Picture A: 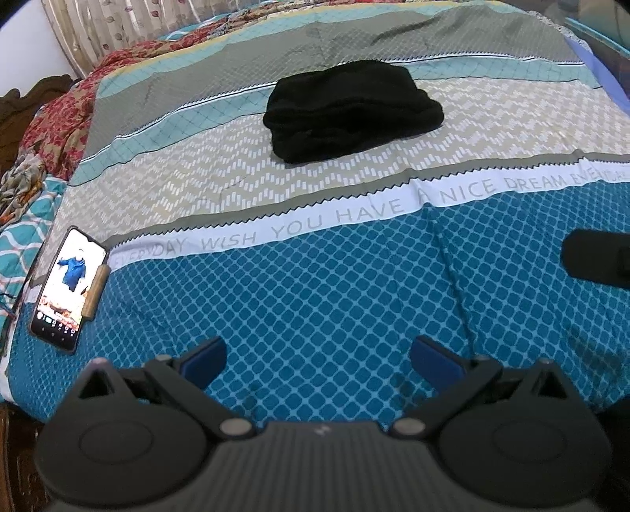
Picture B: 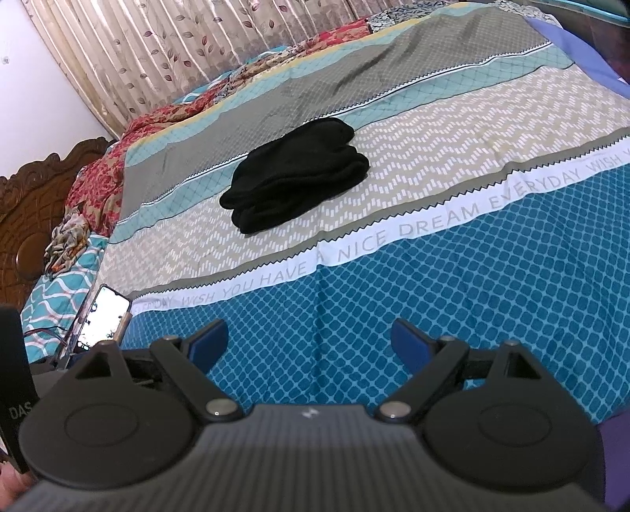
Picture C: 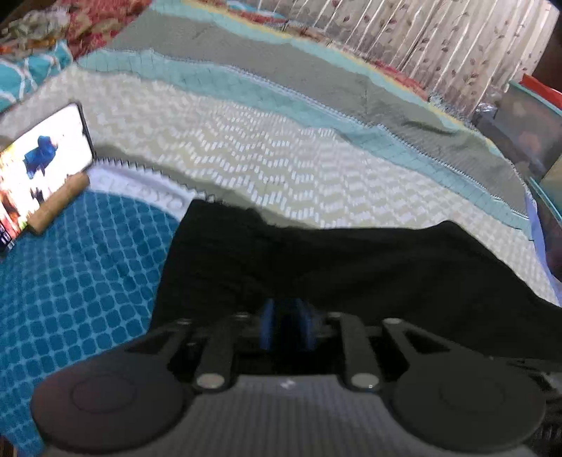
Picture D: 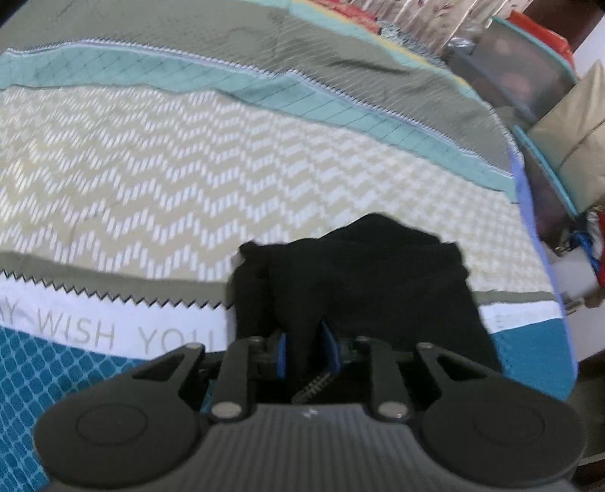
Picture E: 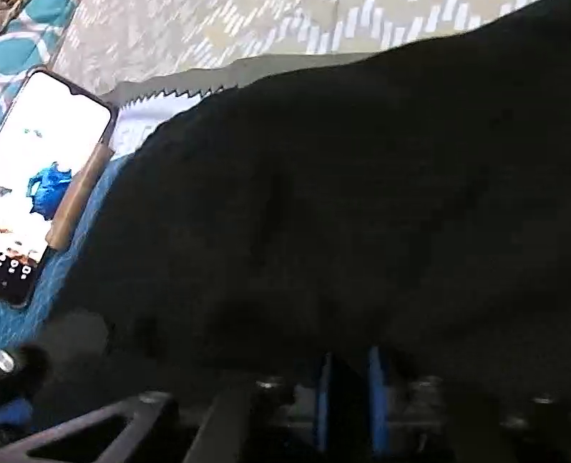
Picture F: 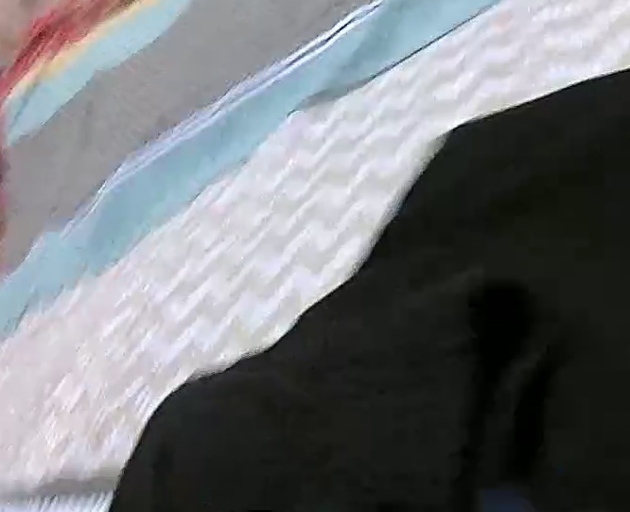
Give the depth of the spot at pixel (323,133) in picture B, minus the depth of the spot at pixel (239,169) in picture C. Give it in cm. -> 18.6 cm
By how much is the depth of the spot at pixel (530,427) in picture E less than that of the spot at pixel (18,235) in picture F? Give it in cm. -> 76.2 cm
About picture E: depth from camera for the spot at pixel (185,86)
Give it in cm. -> 27.2 cm
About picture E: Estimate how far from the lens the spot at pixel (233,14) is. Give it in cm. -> 28.4 cm
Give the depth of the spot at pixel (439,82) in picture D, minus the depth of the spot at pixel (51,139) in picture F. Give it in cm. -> -33.7 cm
